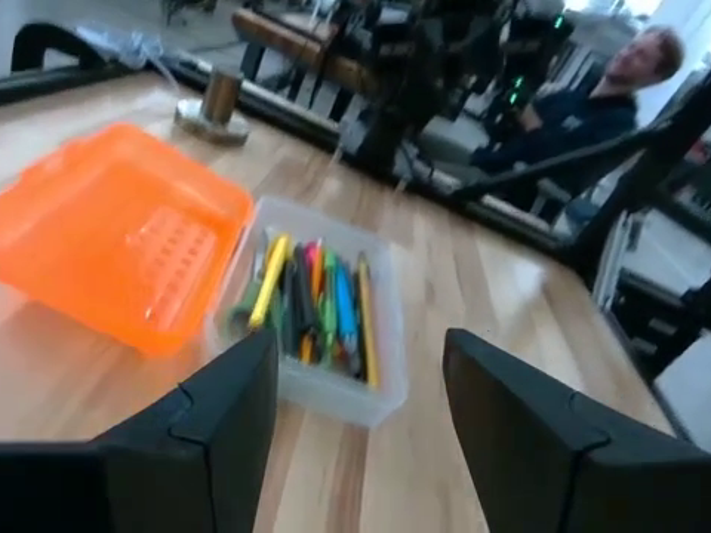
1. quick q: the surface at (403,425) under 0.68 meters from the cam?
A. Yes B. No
A
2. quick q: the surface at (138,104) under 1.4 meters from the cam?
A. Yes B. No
A
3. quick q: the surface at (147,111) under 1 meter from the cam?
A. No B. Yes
B
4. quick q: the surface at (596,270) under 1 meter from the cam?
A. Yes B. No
A
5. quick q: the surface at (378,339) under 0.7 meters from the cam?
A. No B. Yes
B
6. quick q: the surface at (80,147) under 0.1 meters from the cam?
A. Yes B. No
B
